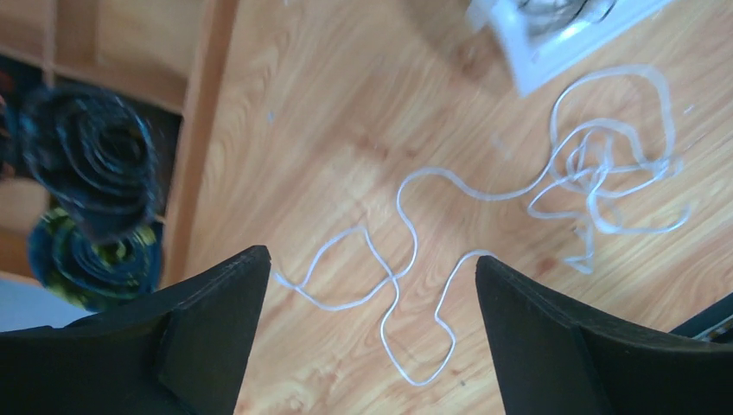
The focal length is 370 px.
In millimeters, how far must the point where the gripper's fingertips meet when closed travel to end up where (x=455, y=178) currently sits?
156

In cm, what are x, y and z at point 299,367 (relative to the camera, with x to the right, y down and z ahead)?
(-7.3, 15.4, 36.7)

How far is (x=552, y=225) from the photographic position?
287 mm

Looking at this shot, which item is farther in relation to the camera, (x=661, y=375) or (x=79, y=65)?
(x=79, y=65)

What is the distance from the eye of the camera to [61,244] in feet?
0.895

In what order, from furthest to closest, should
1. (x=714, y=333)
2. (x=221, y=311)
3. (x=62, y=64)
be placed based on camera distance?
1. (x=714, y=333)
2. (x=62, y=64)
3. (x=221, y=311)

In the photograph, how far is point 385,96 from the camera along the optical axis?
0.272m

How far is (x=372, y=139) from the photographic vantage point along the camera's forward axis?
28.3 cm

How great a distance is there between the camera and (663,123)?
0.253m

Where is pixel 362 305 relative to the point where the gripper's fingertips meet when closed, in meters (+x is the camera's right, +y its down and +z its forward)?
(-0.009, 0.066, 0.184)

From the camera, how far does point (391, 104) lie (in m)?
0.273

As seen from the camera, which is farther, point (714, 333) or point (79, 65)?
point (714, 333)

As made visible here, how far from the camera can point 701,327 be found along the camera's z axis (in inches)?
11.84

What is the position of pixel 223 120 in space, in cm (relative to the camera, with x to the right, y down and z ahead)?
(-11.8, -7.2, 29.4)

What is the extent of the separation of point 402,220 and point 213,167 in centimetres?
16.3

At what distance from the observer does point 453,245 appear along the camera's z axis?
0.304 m

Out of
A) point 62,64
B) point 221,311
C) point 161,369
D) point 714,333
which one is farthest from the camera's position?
point 714,333

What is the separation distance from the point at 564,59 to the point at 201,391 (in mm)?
239

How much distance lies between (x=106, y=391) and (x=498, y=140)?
26.3 centimetres

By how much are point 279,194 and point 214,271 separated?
0.199m

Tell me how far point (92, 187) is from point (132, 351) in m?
0.248

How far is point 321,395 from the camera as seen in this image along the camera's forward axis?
0.376 m

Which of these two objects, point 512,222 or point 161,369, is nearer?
point 161,369

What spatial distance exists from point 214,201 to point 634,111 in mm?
327

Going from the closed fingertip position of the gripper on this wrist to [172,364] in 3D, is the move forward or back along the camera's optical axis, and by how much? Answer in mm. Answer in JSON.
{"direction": "back", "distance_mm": 69}

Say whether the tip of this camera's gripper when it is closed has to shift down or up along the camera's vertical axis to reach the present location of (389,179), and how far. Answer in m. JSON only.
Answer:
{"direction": "up", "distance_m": 0.043}

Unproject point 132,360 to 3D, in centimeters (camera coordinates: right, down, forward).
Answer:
(-4.3, 2.7, 6.7)
